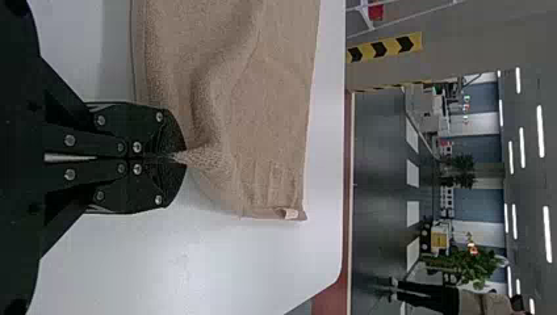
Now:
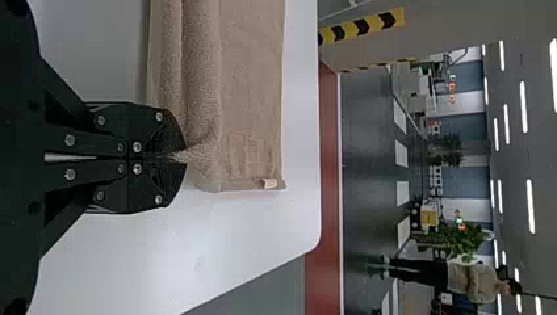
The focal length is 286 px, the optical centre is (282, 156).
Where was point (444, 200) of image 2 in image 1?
[455, 222]
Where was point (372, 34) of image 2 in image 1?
[389, 57]
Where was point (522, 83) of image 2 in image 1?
[539, 107]
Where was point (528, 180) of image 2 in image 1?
[545, 206]
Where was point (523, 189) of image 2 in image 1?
[539, 215]
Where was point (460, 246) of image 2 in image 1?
[472, 271]
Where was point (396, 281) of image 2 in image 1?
[403, 305]
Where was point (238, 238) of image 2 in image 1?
[268, 276]
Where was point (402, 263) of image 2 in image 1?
[411, 286]
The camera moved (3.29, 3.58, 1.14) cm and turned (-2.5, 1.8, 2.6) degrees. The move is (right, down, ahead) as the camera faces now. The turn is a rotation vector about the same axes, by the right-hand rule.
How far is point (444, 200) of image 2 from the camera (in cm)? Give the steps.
In image 1: (455, 222)
Lens distortion: small
Without the rotation = (455, 222) rotated by (2.5, -1.8, -2.6) degrees = (444, 200)
Parallax in x = 444 - 444 = 0 px, too small to triangulate
Depth by eye ≈ 1359.0 cm
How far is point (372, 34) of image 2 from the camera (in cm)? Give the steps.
In image 1: (389, 57)
Lens distortion: small
Without the rotation = (389, 57) rotated by (2.5, -1.8, -2.6) degrees = (376, 39)
Parallax in y = 39 - 34 = 5 px, too small to triangulate
Depth by eye ≈ 226.3 cm
